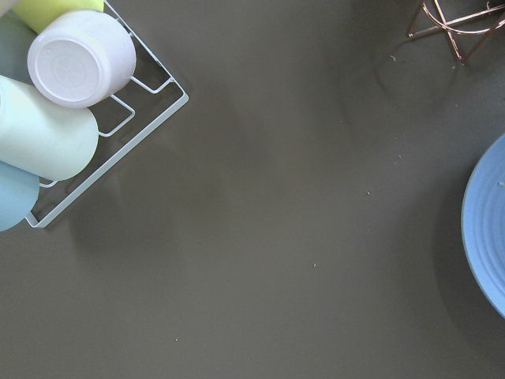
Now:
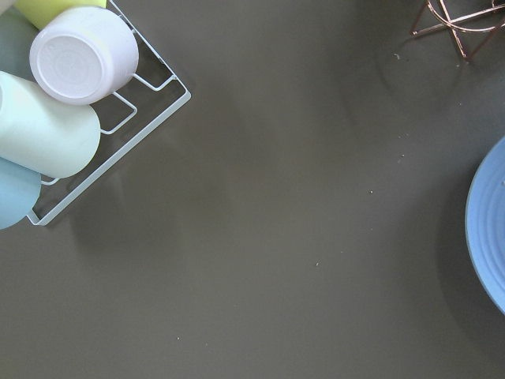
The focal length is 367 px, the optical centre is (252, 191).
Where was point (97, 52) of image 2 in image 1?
[94, 55]
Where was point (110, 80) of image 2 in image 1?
[107, 84]
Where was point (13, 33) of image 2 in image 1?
[11, 37]
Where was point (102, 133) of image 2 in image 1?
[100, 135]
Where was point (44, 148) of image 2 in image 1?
[42, 150]
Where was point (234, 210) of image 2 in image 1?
[232, 211]
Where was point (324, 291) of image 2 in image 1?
[322, 292]
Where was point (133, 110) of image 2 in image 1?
[131, 113]
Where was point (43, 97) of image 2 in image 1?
[41, 100]
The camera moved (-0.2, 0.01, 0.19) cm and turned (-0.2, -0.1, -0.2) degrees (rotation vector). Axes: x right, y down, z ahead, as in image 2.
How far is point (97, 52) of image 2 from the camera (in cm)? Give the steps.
Same point in image 1: (94, 55)
Lens distortion: small
Without the rotation = (94, 55) rotated by (0.2, 0.1, 0.2) degrees = (95, 53)
Parallax in x = 95 - 97 = -2 px, too small to triangulate
Estimated depth ≈ 26.2 cm
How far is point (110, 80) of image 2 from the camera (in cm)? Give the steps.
Same point in image 1: (107, 84)
Lens distortion: small
Without the rotation = (107, 84) rotated by (0.2, 0.1, 0.2) degrees = (108, 82)
Parallax in x = 108 - 110 = -2 px, too small to triangulate
Estimated depth ≈ 27.5 cm
